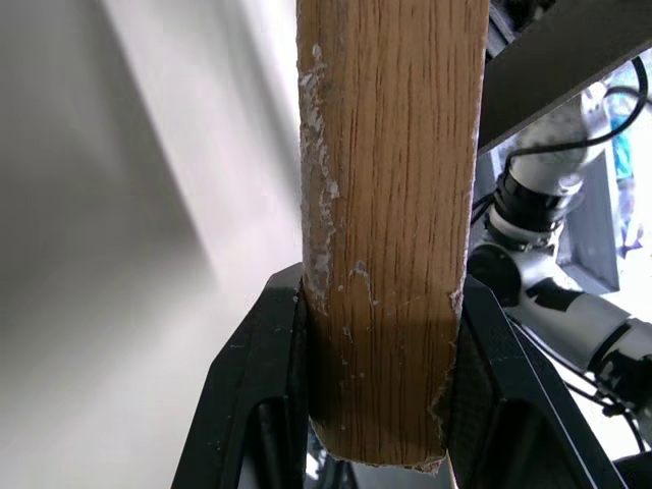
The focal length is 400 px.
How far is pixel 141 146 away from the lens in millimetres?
154

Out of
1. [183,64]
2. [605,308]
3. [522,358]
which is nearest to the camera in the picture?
[522,358]

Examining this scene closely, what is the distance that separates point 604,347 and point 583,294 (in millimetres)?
51

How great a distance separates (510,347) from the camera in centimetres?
6.4

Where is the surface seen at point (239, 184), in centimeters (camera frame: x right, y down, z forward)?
(-5.0, -3.5, 23.1)

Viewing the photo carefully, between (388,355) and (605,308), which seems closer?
(388,355)

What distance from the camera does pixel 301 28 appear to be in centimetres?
6.5

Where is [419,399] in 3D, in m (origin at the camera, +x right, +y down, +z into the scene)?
(0.017, 0.028, 0.073)

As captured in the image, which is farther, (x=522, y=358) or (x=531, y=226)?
(x=531, y=226)

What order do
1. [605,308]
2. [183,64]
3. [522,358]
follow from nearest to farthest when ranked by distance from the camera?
[522,358], [183,64], [605,308]

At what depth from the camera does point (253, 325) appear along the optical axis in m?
0.070

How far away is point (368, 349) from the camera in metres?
0.070

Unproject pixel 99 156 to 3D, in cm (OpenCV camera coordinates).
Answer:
(-7.5, -3.0, 13.2)

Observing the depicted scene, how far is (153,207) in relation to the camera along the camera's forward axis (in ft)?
0.502

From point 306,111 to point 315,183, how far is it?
1.2 centimetres

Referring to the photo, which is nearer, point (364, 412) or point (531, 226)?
point (364, 412)

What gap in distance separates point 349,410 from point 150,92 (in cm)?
15.4

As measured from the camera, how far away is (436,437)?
75 millimetres

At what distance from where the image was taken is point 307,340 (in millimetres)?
76

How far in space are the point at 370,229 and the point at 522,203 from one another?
1.148 ft

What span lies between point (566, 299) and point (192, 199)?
1.152 ft

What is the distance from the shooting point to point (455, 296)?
0.068 m
